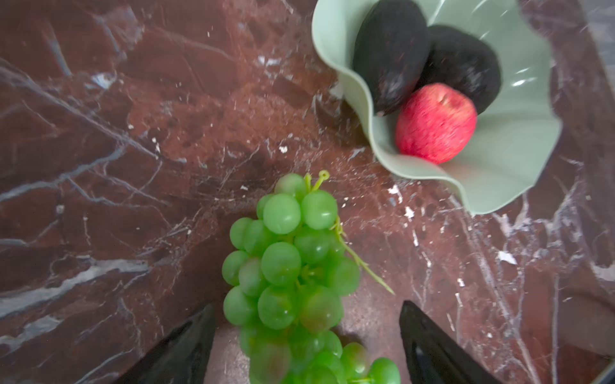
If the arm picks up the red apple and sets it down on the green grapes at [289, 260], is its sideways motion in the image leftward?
yes
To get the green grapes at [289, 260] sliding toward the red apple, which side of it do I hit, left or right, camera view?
left
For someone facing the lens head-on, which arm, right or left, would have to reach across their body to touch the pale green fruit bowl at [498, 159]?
right
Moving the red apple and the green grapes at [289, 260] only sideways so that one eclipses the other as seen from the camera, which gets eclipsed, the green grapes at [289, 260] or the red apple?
the red apple
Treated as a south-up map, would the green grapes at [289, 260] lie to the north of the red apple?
yes
